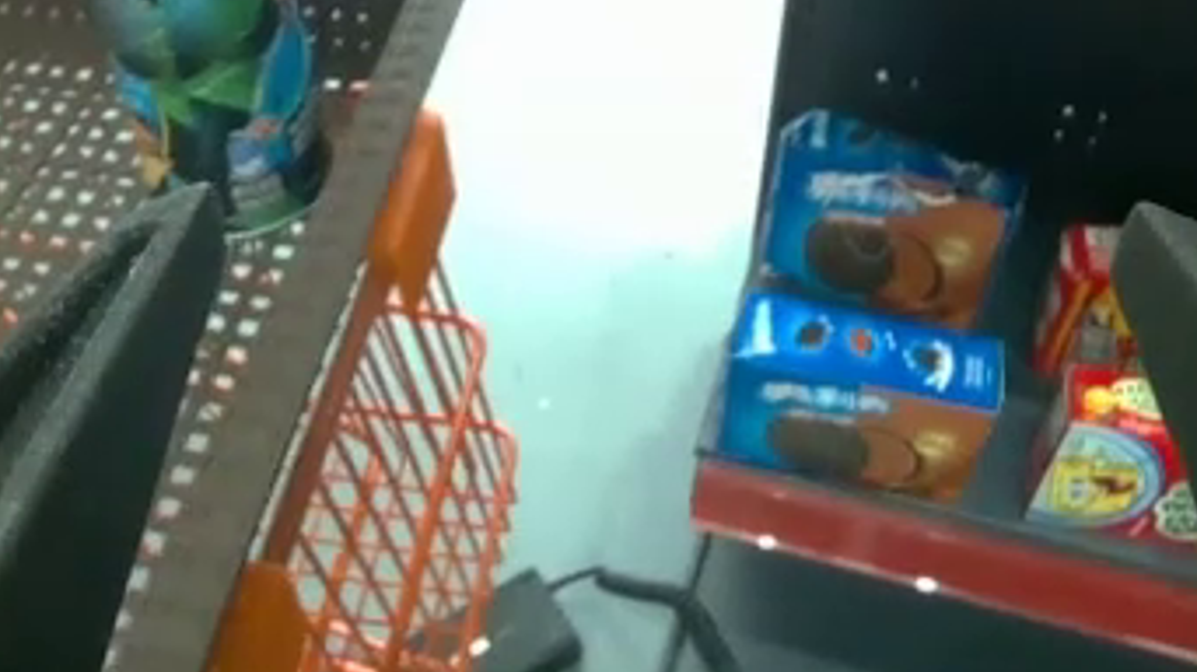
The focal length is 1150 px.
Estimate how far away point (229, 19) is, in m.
0.32
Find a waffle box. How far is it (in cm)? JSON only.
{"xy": [862, 390], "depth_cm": 59.5}
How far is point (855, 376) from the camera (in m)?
0.60
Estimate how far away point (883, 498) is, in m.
0.64
